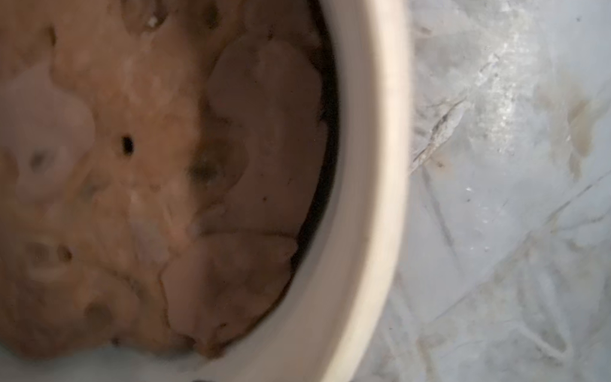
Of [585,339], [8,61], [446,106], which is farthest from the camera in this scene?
[585,339]

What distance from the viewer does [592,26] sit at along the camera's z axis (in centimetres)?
22.9

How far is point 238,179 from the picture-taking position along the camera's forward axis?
0.438 feet

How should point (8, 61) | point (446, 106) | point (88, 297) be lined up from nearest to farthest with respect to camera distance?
point (8, 61) → point (88, 297) → point (446, 106)

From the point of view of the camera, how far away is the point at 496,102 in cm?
23.9

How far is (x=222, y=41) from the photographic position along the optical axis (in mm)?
123

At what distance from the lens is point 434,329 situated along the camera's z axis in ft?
0.905

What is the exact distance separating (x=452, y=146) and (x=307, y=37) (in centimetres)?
14.9

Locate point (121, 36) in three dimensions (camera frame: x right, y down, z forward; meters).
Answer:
(-0.057, -0.045, 0.119)

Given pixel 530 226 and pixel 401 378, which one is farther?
pixel 401 378

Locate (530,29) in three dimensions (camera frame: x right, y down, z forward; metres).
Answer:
(0.123, -0.084, 0.229)

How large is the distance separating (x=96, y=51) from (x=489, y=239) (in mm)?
237

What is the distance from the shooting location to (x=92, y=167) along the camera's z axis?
131 millimetres

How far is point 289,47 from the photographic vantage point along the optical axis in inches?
4.87

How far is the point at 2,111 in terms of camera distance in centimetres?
12.5

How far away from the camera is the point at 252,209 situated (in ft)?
0.442

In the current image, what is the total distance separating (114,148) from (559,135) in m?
0.240

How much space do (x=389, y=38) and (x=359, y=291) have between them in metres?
0.042

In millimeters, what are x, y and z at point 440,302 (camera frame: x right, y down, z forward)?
(86, 67, 271)

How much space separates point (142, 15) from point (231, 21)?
0.088ft

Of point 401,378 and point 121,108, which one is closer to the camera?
point 121,108

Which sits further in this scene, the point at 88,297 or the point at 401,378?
the point at 401,378

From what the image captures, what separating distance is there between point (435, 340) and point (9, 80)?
0.270m
